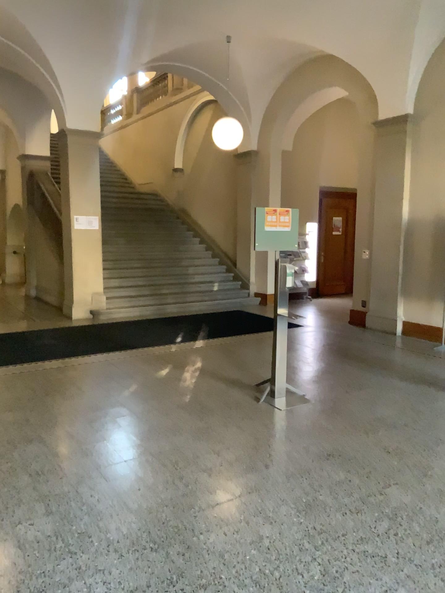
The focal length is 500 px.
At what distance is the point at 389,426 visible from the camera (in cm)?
405

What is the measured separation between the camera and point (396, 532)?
2.63 metres

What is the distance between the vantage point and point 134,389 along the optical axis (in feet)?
16.1

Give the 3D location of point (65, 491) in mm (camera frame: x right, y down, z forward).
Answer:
(-943, 1211, 2980)

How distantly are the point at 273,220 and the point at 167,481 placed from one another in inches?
98.4

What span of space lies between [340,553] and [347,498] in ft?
1.74

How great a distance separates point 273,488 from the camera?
3.05 meters

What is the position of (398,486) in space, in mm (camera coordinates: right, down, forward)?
(1107, 1228, 3094)

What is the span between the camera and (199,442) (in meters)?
3.70

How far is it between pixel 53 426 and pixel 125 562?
5.97ft

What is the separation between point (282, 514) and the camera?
2.78 meters

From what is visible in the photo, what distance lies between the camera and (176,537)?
2555mm

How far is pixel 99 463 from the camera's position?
131 inches

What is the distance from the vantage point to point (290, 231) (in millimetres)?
4660

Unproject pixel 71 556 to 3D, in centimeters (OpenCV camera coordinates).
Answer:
(-72, 129, 239)
